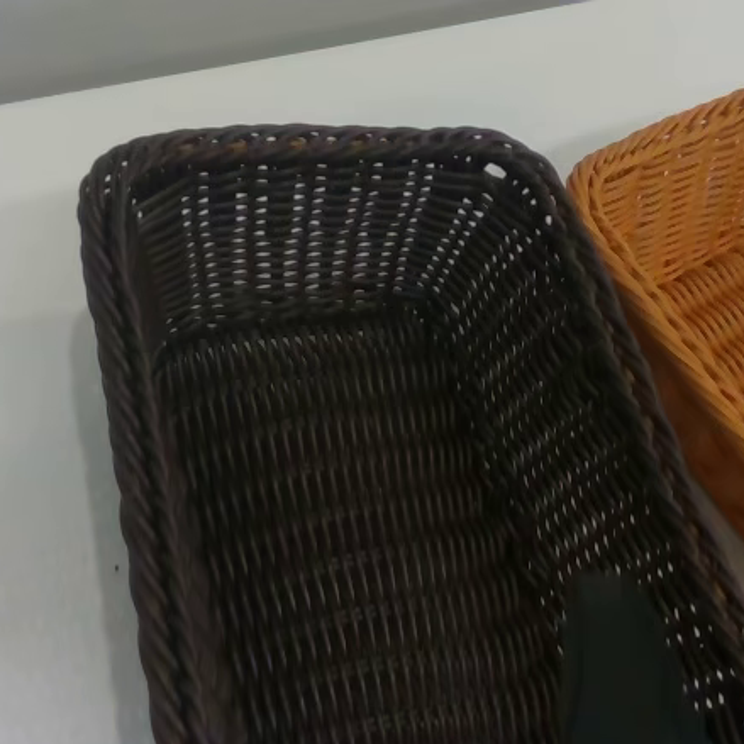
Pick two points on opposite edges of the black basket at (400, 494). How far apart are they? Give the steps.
True size ≈ 20.7 cm
Edge pixels: (122, 526), (675, 444)
Size in pixels = √((675 − 122)² + (526 − 444)²) = 559 px
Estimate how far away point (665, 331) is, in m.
0.448
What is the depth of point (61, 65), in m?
0.605
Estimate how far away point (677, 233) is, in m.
0.544
